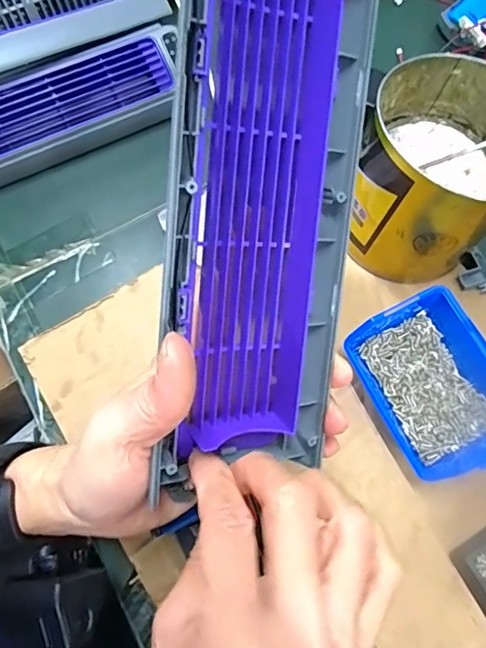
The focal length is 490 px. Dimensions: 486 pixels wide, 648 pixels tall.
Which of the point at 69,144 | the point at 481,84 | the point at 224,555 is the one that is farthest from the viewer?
the point at 69,144

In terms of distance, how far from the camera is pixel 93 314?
37.8cm

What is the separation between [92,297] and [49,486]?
177mm

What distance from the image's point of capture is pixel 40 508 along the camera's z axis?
23.7cm

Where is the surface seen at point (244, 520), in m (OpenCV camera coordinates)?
(0.000, 0.072, 0.198)

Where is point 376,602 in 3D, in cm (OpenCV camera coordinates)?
(5.1, 10.5, 20.6)

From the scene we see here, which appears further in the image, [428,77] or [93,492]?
[428,77]

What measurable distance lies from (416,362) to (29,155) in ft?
1.131

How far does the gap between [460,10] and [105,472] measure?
0.541 m

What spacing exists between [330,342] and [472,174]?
231 millimetres

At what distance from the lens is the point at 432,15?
0.499 m

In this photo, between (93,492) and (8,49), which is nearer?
(93,492)

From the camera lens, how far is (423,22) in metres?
0.499

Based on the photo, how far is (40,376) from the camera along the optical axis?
1.187 feet

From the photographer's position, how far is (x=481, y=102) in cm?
35.1

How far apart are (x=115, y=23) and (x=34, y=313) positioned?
0.250 meters

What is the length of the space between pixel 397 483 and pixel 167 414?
23.1 cm

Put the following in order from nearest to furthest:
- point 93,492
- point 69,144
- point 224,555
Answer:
point 224,555, point 93,492, point 69,144

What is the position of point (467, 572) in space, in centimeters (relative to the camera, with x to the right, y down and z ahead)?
(14.1, 15.3, 33.4)

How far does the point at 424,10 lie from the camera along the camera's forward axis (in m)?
0.498

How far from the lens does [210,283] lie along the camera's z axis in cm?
22.2

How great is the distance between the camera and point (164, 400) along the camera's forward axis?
0.603ft
